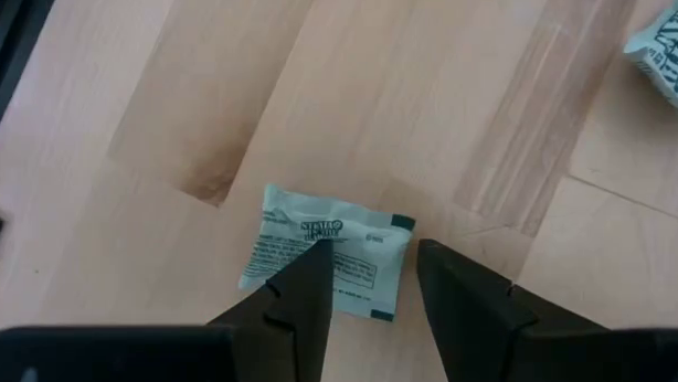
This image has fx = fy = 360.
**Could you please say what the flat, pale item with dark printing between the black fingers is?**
A small printed packet

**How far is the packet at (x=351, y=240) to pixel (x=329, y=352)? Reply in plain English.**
The actual distance between the packet at (x=351, y=240) and pixel (x=329, y=352) is close to 36 millimetres.

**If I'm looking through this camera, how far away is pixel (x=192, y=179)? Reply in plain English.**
Relative to the camera, pixel (x=192, y=179) sits at a depth of 119 millimetres.

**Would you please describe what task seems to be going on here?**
The gripper seems to be about to pick up a small packet from a wooden surface.

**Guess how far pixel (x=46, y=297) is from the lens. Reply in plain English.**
From the viewpoint of this photo, pixel (x=46, y=297) is 124 millimetres away.

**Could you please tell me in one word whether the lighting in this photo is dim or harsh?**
Dim

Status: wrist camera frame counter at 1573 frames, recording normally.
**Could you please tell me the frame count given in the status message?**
The frame counter is at 1573 frames.

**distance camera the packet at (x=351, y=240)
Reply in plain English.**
From the viewpoint of this photo, the packet at (x=351, y=240) is 107 millimetres away.

